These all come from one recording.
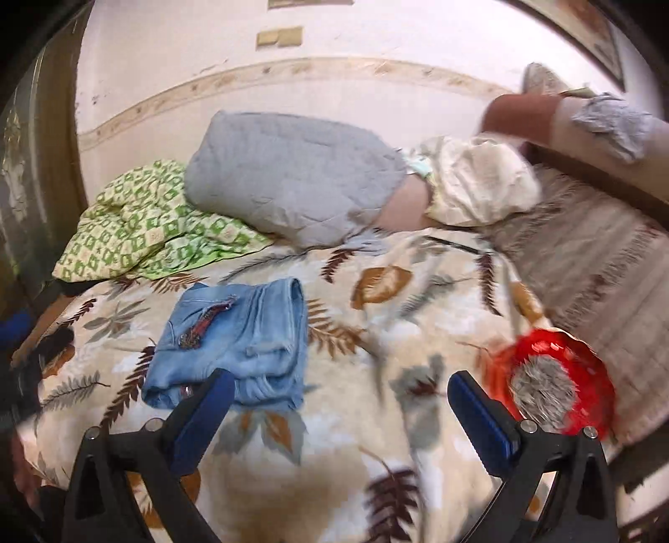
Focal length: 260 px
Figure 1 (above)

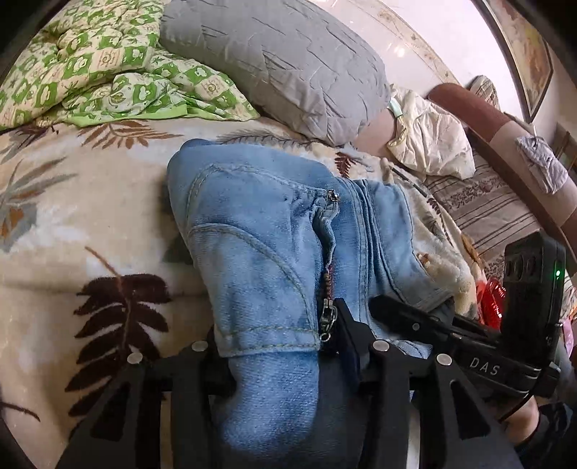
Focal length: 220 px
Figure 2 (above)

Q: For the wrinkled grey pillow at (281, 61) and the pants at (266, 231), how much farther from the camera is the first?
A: 18.3 centimeters
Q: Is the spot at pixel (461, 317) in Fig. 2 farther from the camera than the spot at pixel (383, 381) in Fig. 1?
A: no
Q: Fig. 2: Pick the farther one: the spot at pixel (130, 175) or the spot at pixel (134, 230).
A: the spot at pixel (130, 175)
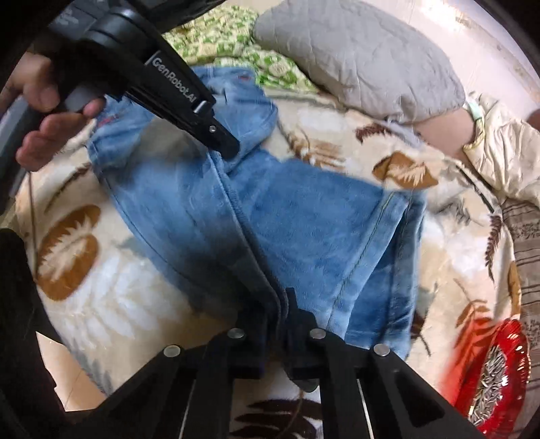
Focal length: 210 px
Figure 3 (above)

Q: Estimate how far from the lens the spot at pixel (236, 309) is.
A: 12.8 centimeters
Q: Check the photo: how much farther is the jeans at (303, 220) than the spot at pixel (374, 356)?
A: 8.8 centimeters
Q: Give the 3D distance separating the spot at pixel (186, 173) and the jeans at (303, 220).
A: 9.6 centimeters
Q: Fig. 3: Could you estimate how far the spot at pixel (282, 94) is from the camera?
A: 37.2 centimeters
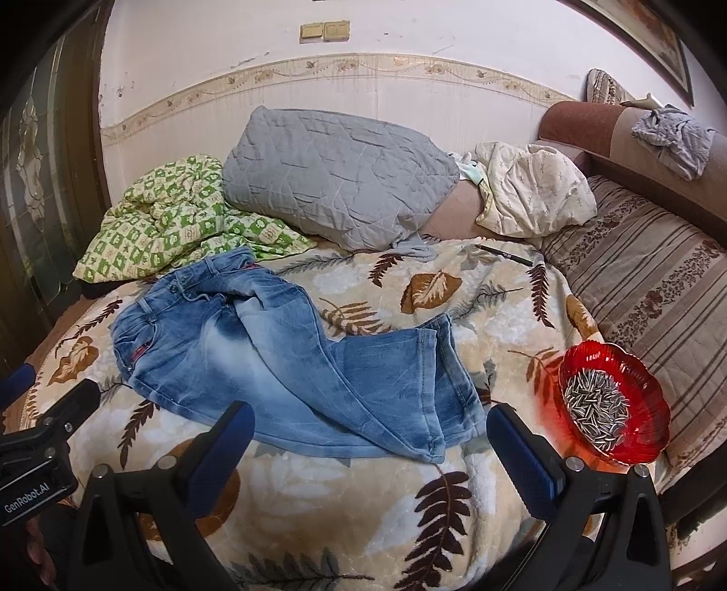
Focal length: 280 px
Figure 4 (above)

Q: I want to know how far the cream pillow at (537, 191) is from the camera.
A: 59.2 centimeters
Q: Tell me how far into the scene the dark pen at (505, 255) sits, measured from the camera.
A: 61.2 centimeters
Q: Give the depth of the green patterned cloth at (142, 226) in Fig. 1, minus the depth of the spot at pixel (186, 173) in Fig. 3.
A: 33.1 centimeters
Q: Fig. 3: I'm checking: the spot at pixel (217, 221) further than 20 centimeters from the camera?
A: no
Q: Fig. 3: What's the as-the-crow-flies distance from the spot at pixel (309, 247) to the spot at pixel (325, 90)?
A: 44.9 centimeters
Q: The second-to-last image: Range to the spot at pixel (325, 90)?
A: 39.5 centimeters
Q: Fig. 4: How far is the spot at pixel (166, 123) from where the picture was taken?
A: 67.4 centimeters
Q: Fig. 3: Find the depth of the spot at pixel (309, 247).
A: 14.6 centimeters
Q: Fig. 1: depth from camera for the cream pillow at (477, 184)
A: 60.6 centimeters
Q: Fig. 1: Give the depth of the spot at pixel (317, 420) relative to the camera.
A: 25.8 centimeters
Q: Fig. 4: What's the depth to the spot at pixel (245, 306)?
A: 37.6 centimeters
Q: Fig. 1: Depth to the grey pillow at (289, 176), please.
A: 54.5 centimeters
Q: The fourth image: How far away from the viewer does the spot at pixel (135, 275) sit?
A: 49.6 centimeters
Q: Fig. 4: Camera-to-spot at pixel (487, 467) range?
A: 22.1 centimeters
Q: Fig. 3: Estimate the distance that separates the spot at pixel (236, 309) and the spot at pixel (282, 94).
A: 43.4 centimeters
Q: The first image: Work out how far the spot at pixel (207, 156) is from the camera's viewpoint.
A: 58.7 centimeters
